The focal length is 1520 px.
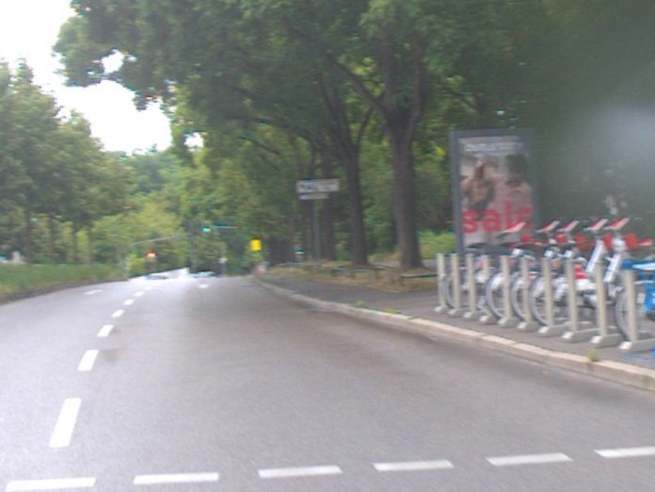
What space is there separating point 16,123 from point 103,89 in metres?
8.51

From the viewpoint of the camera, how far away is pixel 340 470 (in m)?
9.10

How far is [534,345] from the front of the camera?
15467 millimetres

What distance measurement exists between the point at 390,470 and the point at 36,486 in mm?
2024

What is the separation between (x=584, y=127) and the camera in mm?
37614

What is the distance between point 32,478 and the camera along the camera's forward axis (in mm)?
9285

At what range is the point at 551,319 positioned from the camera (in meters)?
16.5

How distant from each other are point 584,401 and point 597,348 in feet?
6.88

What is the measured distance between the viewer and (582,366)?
1374 cm

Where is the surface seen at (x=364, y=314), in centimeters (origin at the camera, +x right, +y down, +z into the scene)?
(59, 102, 2410)

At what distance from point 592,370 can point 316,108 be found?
91.8 ft

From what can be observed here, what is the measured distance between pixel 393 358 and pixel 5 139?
3473 centimetres

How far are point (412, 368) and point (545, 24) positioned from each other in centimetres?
1253

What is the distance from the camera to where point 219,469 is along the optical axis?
9.27m

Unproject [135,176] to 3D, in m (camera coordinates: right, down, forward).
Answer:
(-9.20, -3.22, 75.43)

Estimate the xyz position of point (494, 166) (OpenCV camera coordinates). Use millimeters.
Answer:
(2752, -1245, 24908)

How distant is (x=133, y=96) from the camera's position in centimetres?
4721

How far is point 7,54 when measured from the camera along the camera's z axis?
5751cm
